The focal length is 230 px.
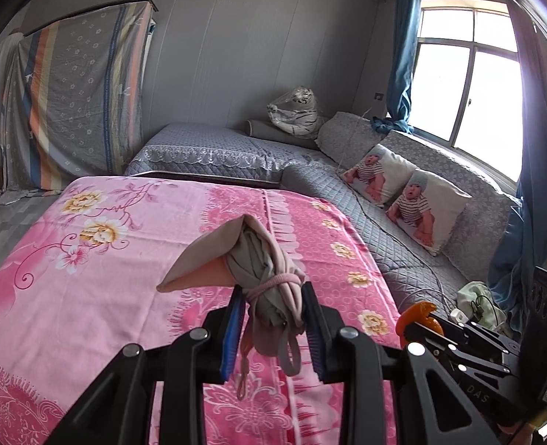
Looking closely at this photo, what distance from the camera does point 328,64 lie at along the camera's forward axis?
6.608 feet

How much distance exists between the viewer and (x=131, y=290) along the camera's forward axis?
0.247 metres

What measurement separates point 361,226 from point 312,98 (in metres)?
1.620

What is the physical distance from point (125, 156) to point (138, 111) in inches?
16.30

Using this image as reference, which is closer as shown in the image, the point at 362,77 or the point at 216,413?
the point at 216,413

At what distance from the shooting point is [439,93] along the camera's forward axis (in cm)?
136.7

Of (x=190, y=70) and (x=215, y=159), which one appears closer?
(x=215, y=159)

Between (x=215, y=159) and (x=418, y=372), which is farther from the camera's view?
(x=215, y=159)

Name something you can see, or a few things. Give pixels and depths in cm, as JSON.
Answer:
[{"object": "pink floral bedspread", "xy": [99, 279], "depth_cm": 23.9}]

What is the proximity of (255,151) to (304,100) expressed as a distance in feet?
3.012

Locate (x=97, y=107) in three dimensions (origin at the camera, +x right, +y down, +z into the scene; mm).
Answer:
(-1374, -930, 1210)

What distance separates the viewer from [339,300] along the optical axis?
0.312 metres

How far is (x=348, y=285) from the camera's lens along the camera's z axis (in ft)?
1.121

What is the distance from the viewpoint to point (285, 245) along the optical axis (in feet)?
1.314

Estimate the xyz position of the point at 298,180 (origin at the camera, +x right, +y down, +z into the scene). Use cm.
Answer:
(14.3, -23.8, 127.2)

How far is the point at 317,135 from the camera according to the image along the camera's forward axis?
2.208 m

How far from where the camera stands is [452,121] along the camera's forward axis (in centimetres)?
129.6

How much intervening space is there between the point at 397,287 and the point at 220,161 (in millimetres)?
1166
